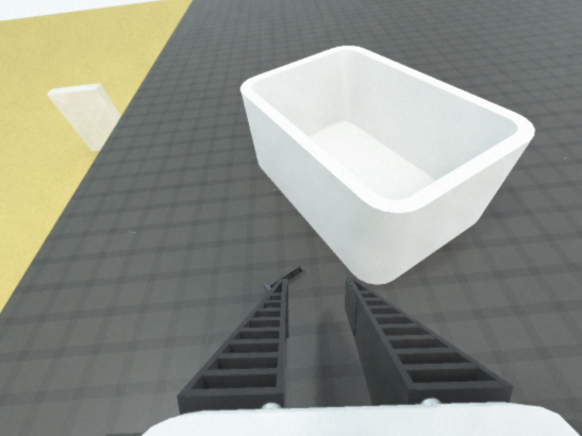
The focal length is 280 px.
(1) is the camera less than 20 centimetres away from the bin at 384,150
True or false?
Solution: false
(2) Between the bin at 384,150 and the bolt at 287,275, what's the distance? (Unit: centimeters) Round it.
Solution: 16
(3) How far are the surface at 454,224 and the surface at 55,91 from each other? (Unit: centimeters) Round it.
Solution: 179
(4) Which object, the surface at 454,224 or the surface at 554,104, has more distance to the camera?
Solution: surface at 554,104
(5) Is the surface at 12,346 nearer the camera than the surface at 55,91 is? True or false?
Solution: true
(6) The bolt at 287,275: less than 36 centimetres from camera? True or false?
Solution: true
(7) Farther one, the surface at 551,20 or the surface at 513,56?
Solution: surface at 551,20
(8) The surface at 551,20 is how far from the surface at 513,56? (Unit: centimeters) Round it.
Solution: 15
